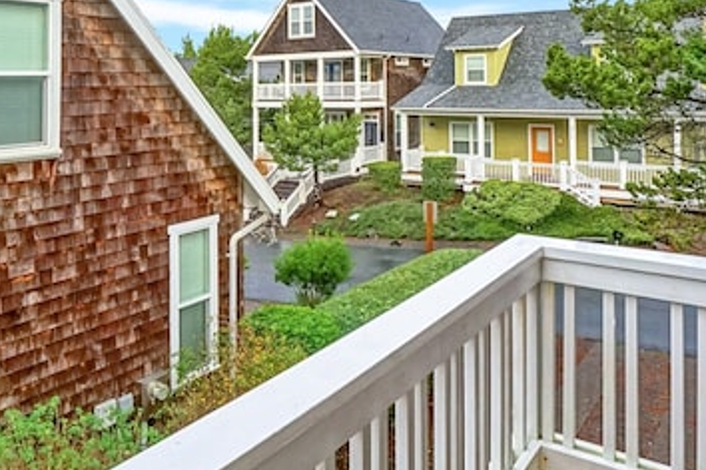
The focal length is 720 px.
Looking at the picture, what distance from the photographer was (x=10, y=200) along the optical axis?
10.9 feet

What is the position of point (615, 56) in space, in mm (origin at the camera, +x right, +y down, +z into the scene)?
(1744, -1196, 4797)

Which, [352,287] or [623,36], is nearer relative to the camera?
[623,36]

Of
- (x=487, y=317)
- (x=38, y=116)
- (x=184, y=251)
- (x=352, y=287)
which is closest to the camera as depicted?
(x=487, y=317)

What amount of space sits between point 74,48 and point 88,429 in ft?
6.23

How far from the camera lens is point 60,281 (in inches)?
142

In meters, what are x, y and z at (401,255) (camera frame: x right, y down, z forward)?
(0.42, 0.17, 6.29)

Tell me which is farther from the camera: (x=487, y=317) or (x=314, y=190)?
(x=314, y=190)

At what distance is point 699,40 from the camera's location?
4733mm

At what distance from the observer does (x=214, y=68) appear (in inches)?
312

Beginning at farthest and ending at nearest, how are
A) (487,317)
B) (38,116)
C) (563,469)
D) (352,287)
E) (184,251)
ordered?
(352,287) → (184,251) → (38,116) → (563,469) → (487,317)

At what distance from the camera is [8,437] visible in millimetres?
3296

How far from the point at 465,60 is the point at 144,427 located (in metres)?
5.14

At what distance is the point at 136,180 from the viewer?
13.0 feet

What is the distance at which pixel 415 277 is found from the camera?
5262 millimetres

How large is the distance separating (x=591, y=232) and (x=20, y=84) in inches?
154

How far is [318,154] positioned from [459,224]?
64.7 inches

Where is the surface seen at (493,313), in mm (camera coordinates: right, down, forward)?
(258, 142, 1353)

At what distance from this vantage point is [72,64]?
3480 mm

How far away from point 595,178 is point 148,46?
352cm

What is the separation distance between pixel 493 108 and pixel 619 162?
1.55 metres

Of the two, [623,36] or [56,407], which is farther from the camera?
[623,36]

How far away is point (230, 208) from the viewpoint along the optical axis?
4.69 m
